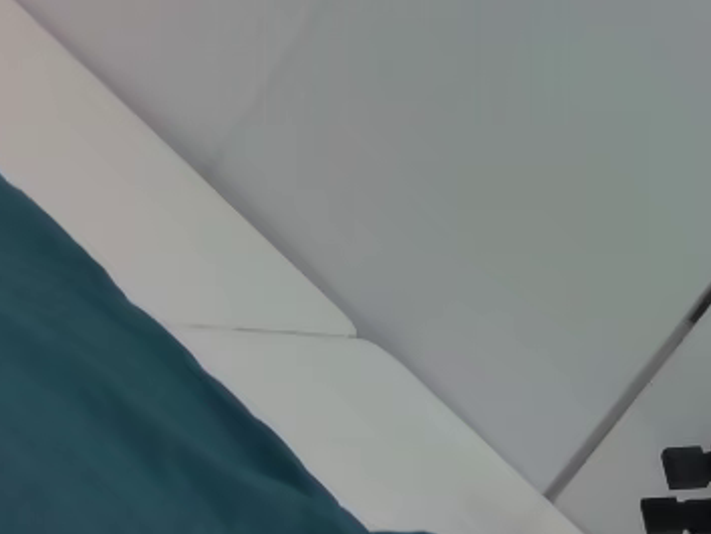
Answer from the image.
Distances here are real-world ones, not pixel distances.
Distance (point <15, 313>, point <607, 430>)	43.0 cm
point <536, 214> depth from viewpoint	86.5 cm
closer one (the shirt at <17, 466>, point <293, 379>)	the shirt at <17, 466>
more distant of point <15, 313> / point <184, 238>	point <184, 238>
camera range to point <607, 430>	84.0 cm
point <425, 95> depth value	90.5 cm
